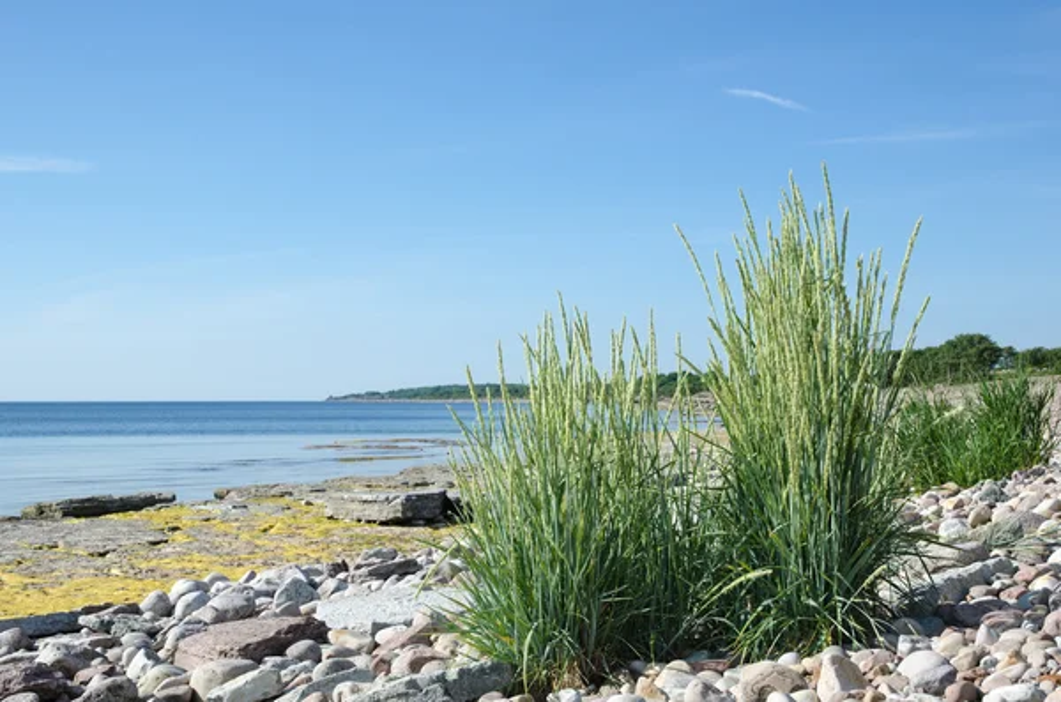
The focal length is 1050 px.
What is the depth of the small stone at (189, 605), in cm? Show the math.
Opposite edges: (173, 616), (207, 593)
Actual span ≈ 22.6 cm
Span in the image = √((207 − 173)² + (616 − 593)²) = 41 px
Distance = focal length × actual span / span in the image = 1050 × 22.6 / 41 = 578.8 cm
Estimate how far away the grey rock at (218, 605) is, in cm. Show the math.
Opposite edges: (188, 618), (256, 606)
Actual span ≈ 36.0 cm
Span in the image = √((256 − 188)² + (618 − 606)²) = 69 px
Distance = focal length × actual span / span in the image = 1050 × 36.0 / 69 = 547.8 cm
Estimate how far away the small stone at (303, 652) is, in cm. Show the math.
Opposite edges: (285, 651), (322, 653)
Actual span ≈ 15.0 cm
Span in the image = √((322 − 285)² + (653 − 651)²) = 37 px
Distance = focal length × actual span / span in the image = 1050 × 15.0 / 37 = 425.7 cm
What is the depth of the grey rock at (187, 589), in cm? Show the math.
Opposite edges: (168, 596), (205, 582)
Actual span ≈ 23.5 cm
Span in the image = √((205 − 168)² + (596 − 582)²) = 40 px
Distance = focal length × actual span / span in the image = 1050 × 23.5 / 40 = 616.9 cm
